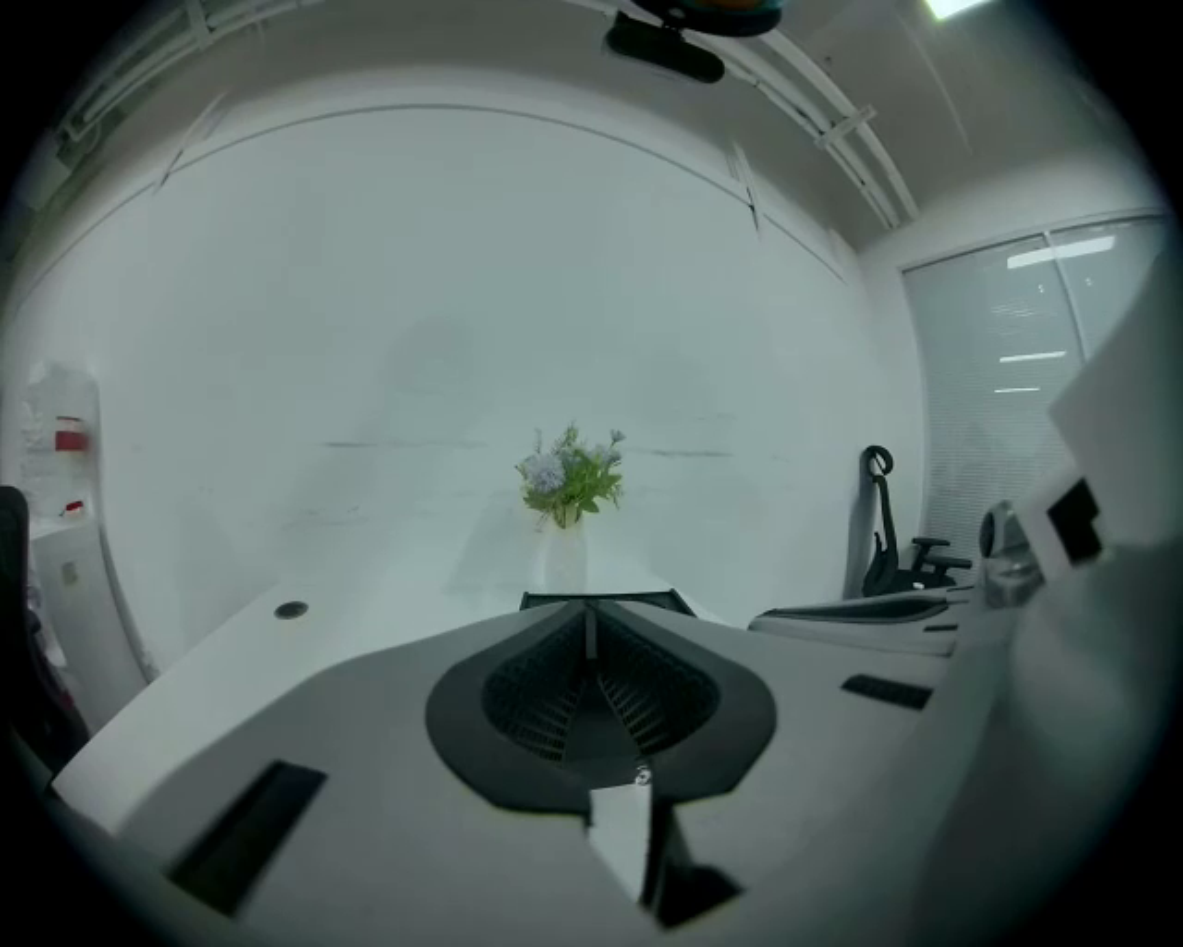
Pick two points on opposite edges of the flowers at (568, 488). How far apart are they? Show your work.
Physical span ~ 15.5 cm
Opposite edges: (567, 528), (571, 424)
Apparent span = sqrt((571 - 567)**2 + (528 - 424)**2) = 104 px
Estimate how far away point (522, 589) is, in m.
0.538
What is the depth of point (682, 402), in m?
0.657
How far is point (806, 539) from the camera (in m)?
0.901
